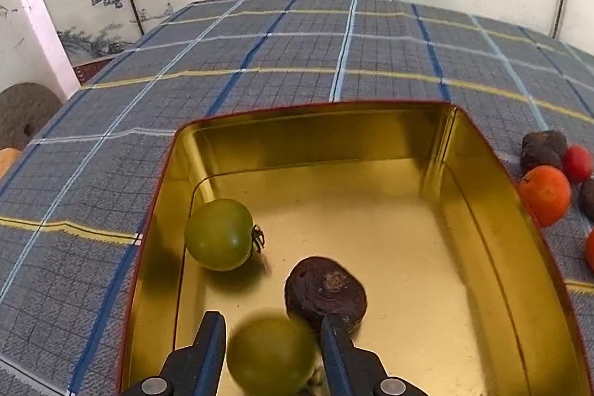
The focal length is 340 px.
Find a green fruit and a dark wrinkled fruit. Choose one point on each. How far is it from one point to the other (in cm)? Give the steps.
Green fruit: at (270, 351), depth ≈ 10.8 cm
Dark wrinkled fruit: at (319, 288), depth ≈ 14.1 cm
Offset across the image ≈ 2.6 cm
Depth offset = 14.1 - 10.8 = 3.3 cm
Straight-line distance = √(offset across the image² + depth offset²) = √(2.6² + 3.3²) = 4.2 cm
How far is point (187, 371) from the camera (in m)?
0.082
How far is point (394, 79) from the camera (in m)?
0.287
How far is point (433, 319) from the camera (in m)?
0.152
